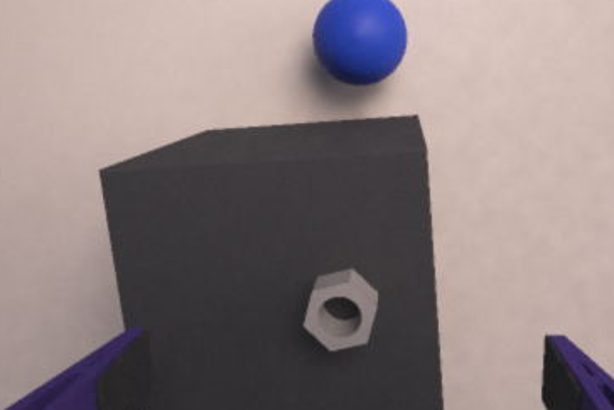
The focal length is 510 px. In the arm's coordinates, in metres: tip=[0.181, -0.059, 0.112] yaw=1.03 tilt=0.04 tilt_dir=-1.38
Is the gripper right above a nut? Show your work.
Nut: pixel (338, 328)
Spot straight below the gripper: (356, 307)
Error right in the picture ≈ -0.005 m
Error up in the picture ≈ -0.004 m
Picture right, in the arm's axes = (cos(yaw), sin(yaw)) = (cos(1.03), sin(1.03)) = (0.515, 0.857)
Picture up, in the arm's axes = (-sin(yaw), cos(yaw)) = (-0.857, 0.515)
Move = error right × picture right + error up × picture up = -0.005 × (0.515, 0.857) + (-0.004) × (-0.857, 0.515) = (0.001, -0.006) m
Target = tip + move = (0.181, -0.059) + (0.001, -0.006) = (0.182, -0.065) m
Length of the move = √(0.001² + (-0.006)²) = 0.006 m
Lined up (within 0.02 m)? 0.006 < 0.02, so yes
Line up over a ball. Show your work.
Ball: pixel (360, 37)
Spot straight below the gripper: (356, 307)
Error right in the picture ≈ -0.004 m
Error up in the picture ≈ 0.084 m
Picture right, in the arm's axes = (cos(yaw), sin(yaw)) = (cos(1.03), sin(1.03)) = (0.515, 0.857)
Picture up, in the arm's axes = (-sin(yaw), cos(yaw)) = (-0.857, 0.515)
Move = error right × picture right + error up × picture up = -0.004 × (0.515, 0.857) + 0.084 × (-0.857, 0.515) = (-0.074, 0.040) m
Target = tip + move = (0.181, -0.059) + (-0.074, 0.040) = (0.107, -0.019) m
Length of the move = √((-0.074)² + 0.040²) = 0.084 m
Lined up before the move (within 0.02 m)? 0.084 ≥ 0.02, so no
